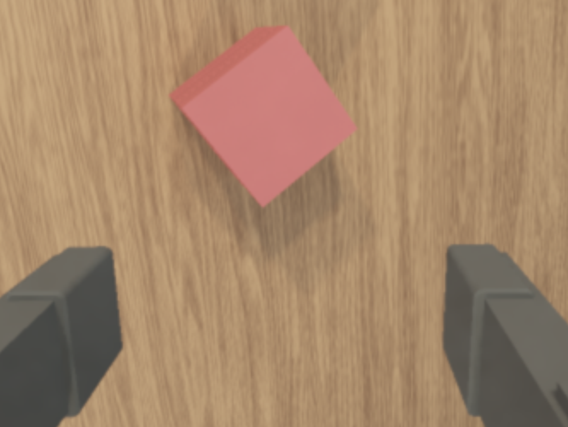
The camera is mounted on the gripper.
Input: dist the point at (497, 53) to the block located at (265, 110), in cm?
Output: 18.0 centimetres
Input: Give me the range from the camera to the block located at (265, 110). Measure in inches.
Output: 9.8 inches
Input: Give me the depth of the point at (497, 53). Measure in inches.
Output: 13.4 inches
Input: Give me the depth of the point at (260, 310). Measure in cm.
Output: 34.5 centimetres
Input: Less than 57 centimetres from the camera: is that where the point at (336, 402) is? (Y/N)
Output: Y
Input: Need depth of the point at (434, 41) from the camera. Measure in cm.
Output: 32.7 centimetres
